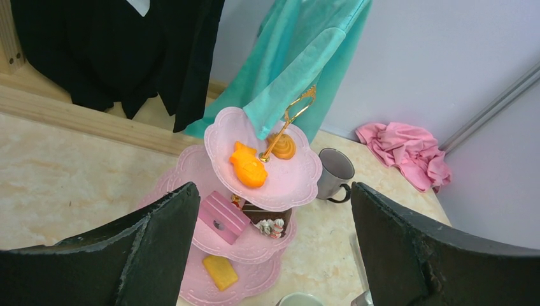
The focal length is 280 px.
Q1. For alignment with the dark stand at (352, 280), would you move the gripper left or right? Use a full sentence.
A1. I can't tell, because I don't see any dark stand.

